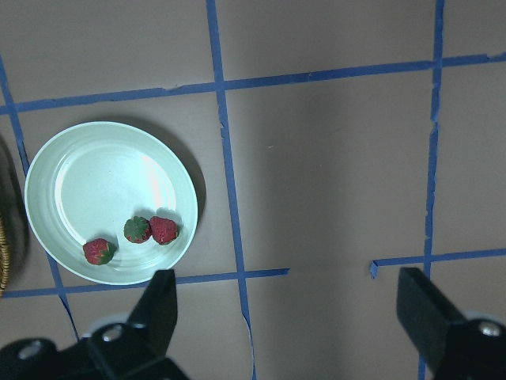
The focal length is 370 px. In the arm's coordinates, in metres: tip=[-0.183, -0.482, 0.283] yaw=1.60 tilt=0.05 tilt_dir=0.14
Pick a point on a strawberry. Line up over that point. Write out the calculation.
Strawberry: at (164, 229)
Going straight down, the gripper lands at: (272, 159)
Offset right in the picture ≈ -0.126 m
Offset up in the picture ≈ -0.074 m
Picture right, in the arm's axes = (cos(yaw), sin(yaw)) = (cos(1.60), sin(1.60)) = (-0.029, 1.000)
Picture up, in the arm's axes = (-sin(yaw), cos(yaw)) = (-1.000, -0.029)
Move = offset right × picture right + offset up × picture up = -0.126 × (-0.029, 1.000) + (-0.074) × (-1.000, -0.029) = (0.078, -0.124) m
Goal = tip + move = (-0.183, -0.482) + (0.078, -0.124) = (-0.105, -0.606) m
Length of the move = √(0.078² + (-0.124)²) = 0.146 m
Lined up to begin with (within 0.02 m)? 0.146 ≥ 0.02, so no
